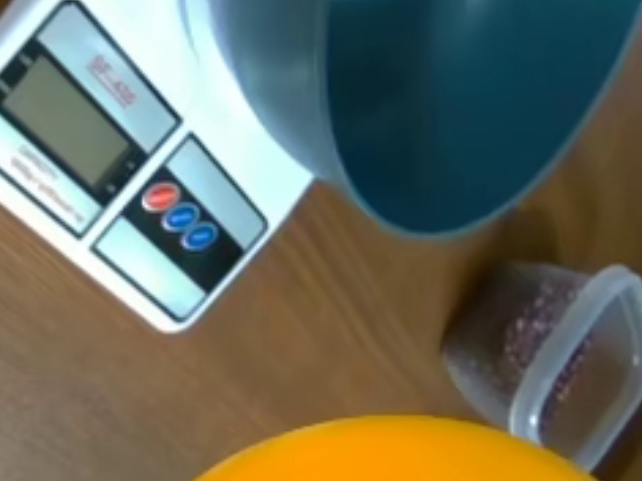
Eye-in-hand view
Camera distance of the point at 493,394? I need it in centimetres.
approximately 54.8 centimetres

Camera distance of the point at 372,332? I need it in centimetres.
approximately 51.2 centimetres

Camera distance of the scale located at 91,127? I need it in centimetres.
approximately 29.1 centimetres

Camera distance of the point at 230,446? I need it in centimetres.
approximately 45.1 centimetres

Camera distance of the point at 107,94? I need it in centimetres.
approximately 29.0 centimetres

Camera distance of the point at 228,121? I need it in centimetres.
approximately 33.3 centimetres

